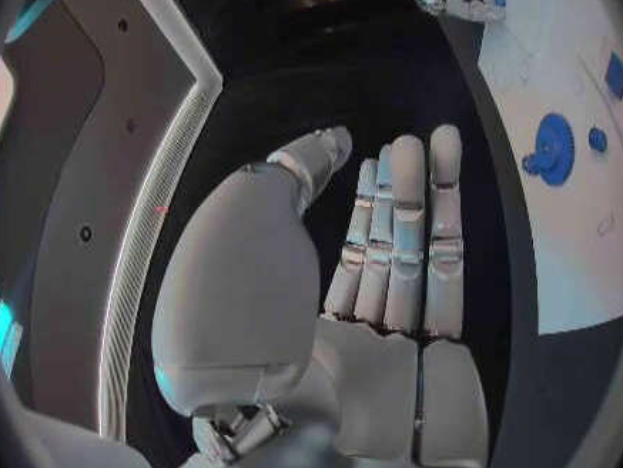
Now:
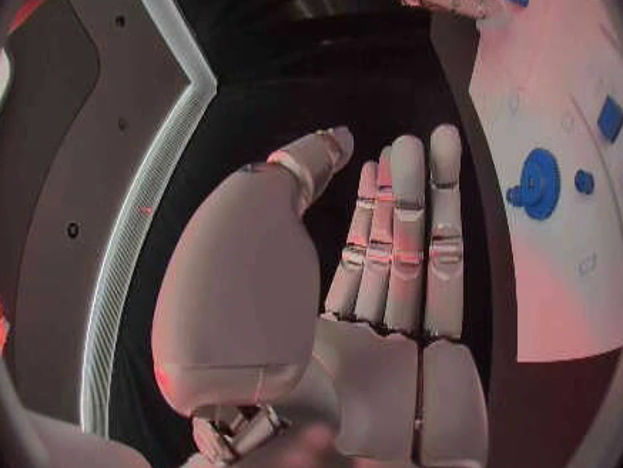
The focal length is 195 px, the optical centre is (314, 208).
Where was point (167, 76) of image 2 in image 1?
[173, 75]
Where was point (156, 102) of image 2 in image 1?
[162, 102]
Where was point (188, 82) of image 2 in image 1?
[194, 79]
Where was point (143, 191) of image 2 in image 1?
[154, 191]
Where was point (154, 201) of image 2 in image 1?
[166, 200]
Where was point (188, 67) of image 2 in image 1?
[193, 66]
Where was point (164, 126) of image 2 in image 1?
[172, 125]
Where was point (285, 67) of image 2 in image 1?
[290, 58]
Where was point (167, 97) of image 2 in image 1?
[173, 97]
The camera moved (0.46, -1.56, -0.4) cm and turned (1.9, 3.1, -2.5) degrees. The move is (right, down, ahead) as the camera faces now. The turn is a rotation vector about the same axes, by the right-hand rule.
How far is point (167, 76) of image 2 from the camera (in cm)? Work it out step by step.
In image 1: (173, 75)
Lens distortion: too large to triangulate
Depth by eye ≈ 99.7 cm
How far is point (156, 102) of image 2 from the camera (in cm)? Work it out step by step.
In image 1: (162, 102)
Lens distortion: too large to triangulate
Depth by eye ≈ 98.9 cm
